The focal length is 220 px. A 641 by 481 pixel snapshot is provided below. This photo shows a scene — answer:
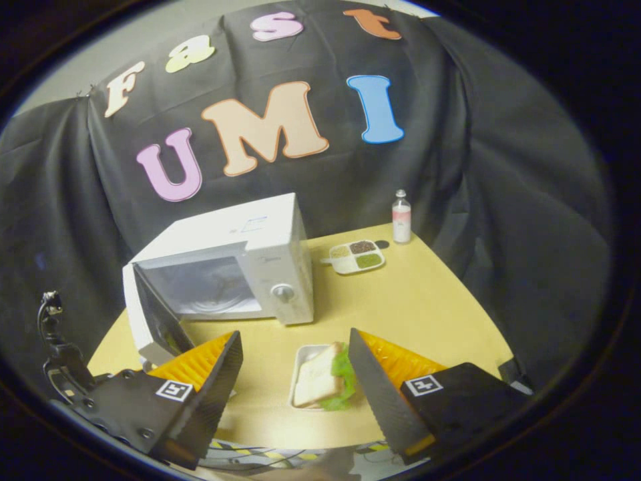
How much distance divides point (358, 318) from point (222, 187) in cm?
64.5

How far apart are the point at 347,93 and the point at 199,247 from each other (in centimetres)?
67.4

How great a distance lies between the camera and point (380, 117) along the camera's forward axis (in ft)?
1.95

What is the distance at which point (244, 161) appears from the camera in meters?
0.64

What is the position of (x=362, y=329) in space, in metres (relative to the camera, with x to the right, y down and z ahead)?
(0.099, 0.217, 0.429)

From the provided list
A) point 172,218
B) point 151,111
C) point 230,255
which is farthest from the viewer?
point 172,218

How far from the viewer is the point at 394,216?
0.65 meters

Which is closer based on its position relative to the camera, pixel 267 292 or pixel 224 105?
pixel 267 292

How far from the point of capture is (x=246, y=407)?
0.874ft

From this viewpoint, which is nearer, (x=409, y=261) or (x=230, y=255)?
(x=230, y=255)

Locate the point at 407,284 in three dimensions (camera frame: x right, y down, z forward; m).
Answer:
(0.232, 0.128, 0.520)

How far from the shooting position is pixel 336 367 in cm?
25.2

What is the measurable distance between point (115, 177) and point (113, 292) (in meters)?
0.63

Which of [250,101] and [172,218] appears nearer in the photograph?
[250,101]

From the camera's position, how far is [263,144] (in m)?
0.61

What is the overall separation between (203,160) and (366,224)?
2.175 ft

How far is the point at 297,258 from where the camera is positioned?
0.39 metres

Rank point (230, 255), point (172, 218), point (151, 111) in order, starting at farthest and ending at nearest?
point (172, 218), point (151, 111), point (230, 255)

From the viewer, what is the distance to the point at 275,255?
0.36 m

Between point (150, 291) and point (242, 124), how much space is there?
0.62 m

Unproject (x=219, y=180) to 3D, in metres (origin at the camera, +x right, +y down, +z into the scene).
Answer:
(-0.348, -0.244, 0.667)

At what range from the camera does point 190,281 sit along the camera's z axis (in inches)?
23.12

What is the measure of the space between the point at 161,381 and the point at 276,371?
379 millimetres
